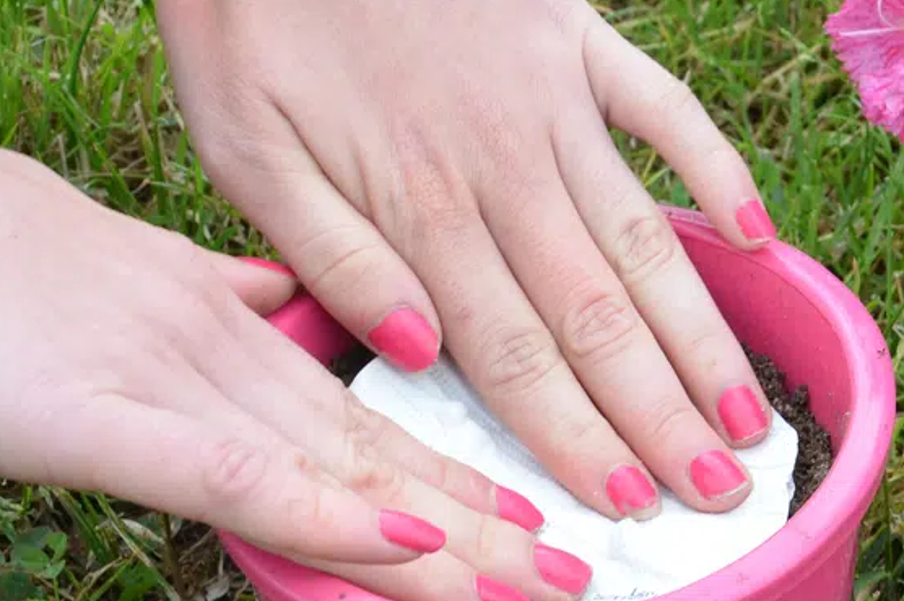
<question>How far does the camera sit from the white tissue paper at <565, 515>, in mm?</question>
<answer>about 588 mm</answer>
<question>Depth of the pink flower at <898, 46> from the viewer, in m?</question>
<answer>about 0.620 m</answer>
